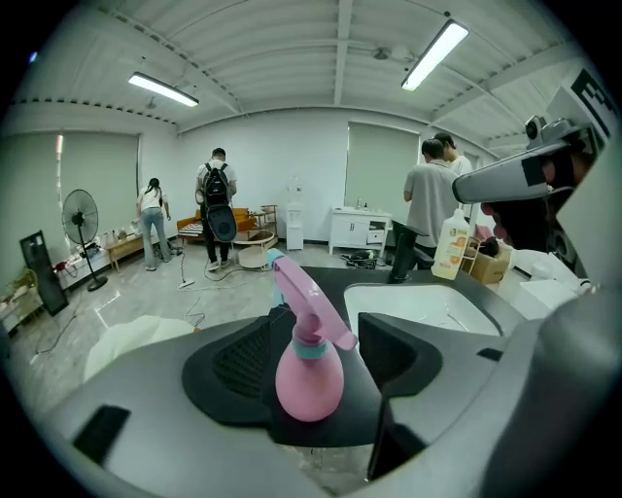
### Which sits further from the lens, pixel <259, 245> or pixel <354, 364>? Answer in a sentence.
The more distant is pixel <259, 245>.

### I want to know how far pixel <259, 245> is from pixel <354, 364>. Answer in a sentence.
They're about 2.15 meters apart.

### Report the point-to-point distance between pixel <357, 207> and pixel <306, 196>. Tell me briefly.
About 0.99 meters, straight-line.

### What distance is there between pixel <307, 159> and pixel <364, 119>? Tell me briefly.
Estimated: 1.36 meters.

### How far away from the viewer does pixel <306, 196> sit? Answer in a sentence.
Its depth is about 2.72 meters.

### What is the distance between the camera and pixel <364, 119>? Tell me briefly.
Somewhere near 2.14 meters.

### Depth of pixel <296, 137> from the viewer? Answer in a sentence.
I'd estimate 2.34 meters.

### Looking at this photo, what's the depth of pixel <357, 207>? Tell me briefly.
About 2.70 meters.

